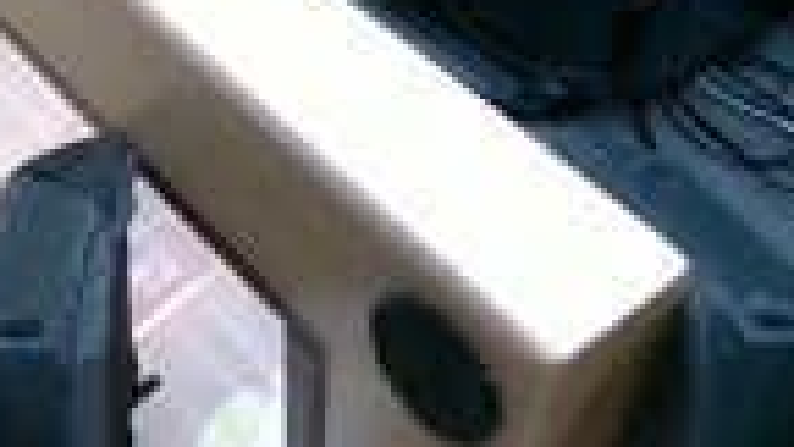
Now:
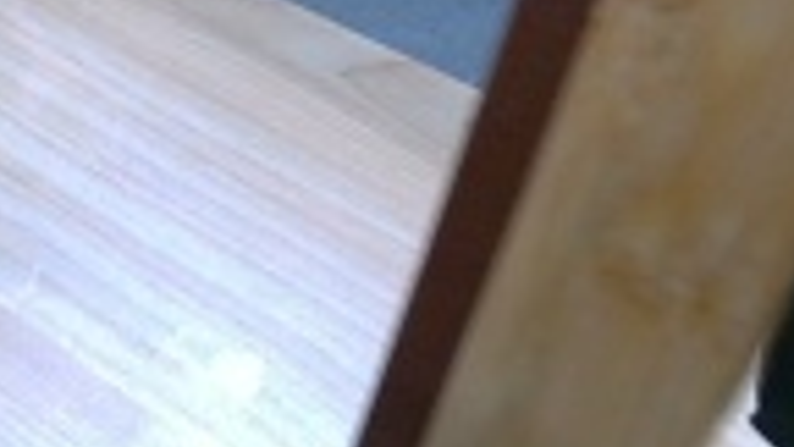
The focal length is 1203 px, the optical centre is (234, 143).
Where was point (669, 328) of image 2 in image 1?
moved
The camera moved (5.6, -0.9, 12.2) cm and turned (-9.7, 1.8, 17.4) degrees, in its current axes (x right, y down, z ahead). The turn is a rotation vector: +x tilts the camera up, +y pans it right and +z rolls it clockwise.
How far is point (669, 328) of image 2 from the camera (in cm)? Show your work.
In image 1: it moved, so can't triangulate
Depth by eye ≈ 8.0 cm
